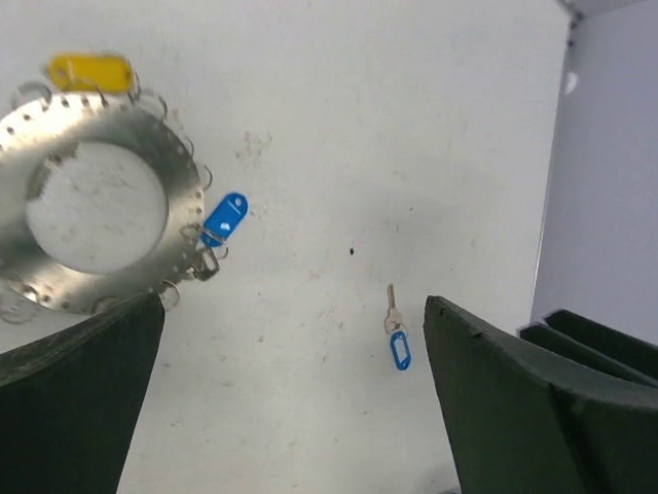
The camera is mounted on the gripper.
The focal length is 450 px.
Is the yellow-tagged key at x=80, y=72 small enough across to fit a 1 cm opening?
No.
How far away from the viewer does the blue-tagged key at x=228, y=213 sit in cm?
About 35.7 cm.
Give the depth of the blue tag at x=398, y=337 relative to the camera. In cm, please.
About 49.2 cm.
